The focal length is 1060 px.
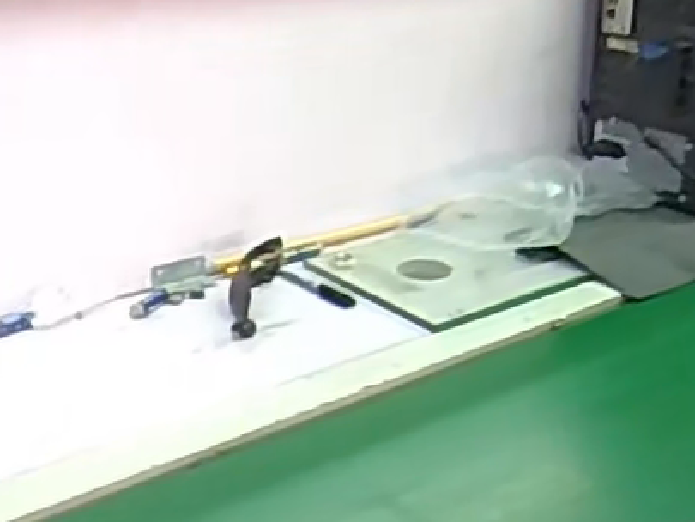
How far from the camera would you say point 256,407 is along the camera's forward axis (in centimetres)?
83.4

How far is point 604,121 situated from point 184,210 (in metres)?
0.551

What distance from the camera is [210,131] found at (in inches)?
41.85

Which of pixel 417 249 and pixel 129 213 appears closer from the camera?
pixel 129 213

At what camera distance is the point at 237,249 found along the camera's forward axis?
1.098m

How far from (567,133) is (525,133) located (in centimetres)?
5.5

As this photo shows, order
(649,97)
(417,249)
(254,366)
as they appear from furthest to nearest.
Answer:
1. (649,97)
2. (417,249)
3. (254,366)

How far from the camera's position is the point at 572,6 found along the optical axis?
50.21 inches

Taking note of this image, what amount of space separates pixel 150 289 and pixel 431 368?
30.4 centimetres

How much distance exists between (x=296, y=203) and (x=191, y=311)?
0.196 m

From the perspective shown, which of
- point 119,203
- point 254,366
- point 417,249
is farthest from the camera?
point 417,249

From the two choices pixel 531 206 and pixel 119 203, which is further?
pixel 531 206

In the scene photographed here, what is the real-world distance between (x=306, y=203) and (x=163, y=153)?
176 millimetres

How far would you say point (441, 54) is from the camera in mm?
1216

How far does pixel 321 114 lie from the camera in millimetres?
1140

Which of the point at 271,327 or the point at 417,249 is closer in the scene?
the point at 271,327

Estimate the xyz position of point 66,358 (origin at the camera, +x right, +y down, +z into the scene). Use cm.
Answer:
(-24.0, 8.2, 91.8)

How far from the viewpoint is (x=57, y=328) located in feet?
3.172

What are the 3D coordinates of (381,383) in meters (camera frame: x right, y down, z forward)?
(0.028, 0.101, 0.874)

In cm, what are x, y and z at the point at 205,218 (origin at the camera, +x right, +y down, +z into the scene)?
(-14.4, -4.3, 107.7)

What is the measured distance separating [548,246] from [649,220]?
0.223 meters

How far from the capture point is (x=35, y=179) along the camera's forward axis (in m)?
0.973

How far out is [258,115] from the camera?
1093mm
